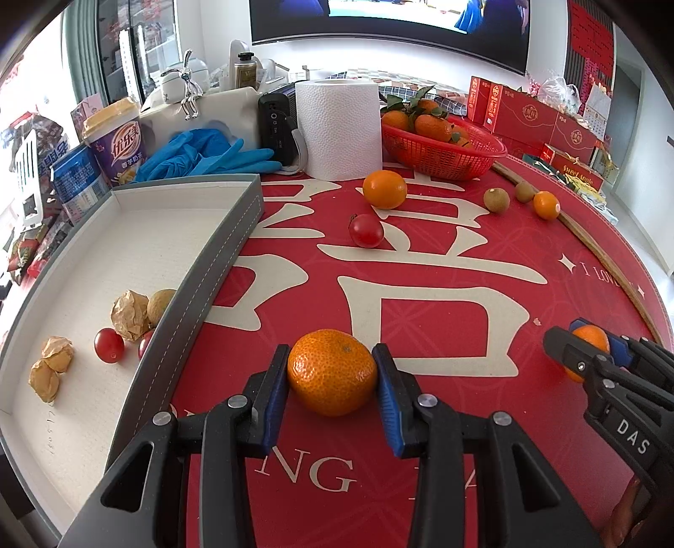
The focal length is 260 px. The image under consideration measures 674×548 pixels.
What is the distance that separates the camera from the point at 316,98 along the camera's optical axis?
178 millimetres

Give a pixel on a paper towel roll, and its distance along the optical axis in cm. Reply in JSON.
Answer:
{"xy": [337, 126], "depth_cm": 19.8}

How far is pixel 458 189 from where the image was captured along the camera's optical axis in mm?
239

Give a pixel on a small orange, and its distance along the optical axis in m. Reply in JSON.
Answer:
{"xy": [545, 204], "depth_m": 0.198}

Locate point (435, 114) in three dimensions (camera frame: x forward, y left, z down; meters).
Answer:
(0.216, -0.113, -0.187)

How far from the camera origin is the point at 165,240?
18.9 centimetres

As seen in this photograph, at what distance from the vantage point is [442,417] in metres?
0.067

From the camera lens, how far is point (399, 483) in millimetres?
88

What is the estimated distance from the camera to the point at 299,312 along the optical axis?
14.7 centimetres

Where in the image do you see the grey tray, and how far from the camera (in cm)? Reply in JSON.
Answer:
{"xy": [202, 261], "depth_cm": 13.0}

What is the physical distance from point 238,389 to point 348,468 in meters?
0.066

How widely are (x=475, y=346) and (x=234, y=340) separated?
5.38 inches

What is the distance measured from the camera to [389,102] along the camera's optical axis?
237mm

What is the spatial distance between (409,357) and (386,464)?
5.6 centimetres

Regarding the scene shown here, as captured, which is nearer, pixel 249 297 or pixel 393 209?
pixel 249 297

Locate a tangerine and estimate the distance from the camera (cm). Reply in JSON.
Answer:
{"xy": [331, 371], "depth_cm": 9.2}

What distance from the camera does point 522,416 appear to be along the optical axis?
9.9 centimetres

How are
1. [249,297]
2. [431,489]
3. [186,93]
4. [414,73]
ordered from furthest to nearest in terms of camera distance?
[414,73]
[186,93]
[249,297]
[431,489]

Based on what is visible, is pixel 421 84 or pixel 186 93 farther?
pixel 421 84

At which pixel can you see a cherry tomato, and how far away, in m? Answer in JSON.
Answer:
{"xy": [366, 229], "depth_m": 0.167}

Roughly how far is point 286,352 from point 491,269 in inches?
6.14

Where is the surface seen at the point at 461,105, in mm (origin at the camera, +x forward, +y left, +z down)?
(1108, -779, -1088)
